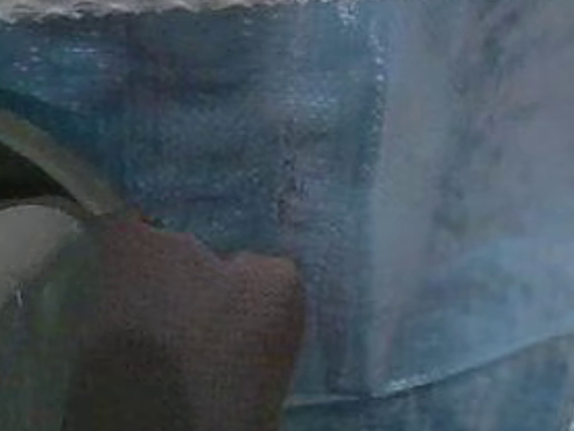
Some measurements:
**As seen in the photo, which lies farther from the camera: the spot at pixel (287, 168) or the blue panel at pixel (458, 291)?**
the blue panel at pixel (458, 291)

**Estimate depth: the spot at pixel (170, 376). Measure in m.**
0.140 metres

**Work out which of the spot at pixel (512, 353) and the spot at pixel (564, 75) is closer to the camera.**
the spot at pixel (564, 75)

**depth from camera for the spot at pixel (75, 328)
Measure in m.**
0.092 metres

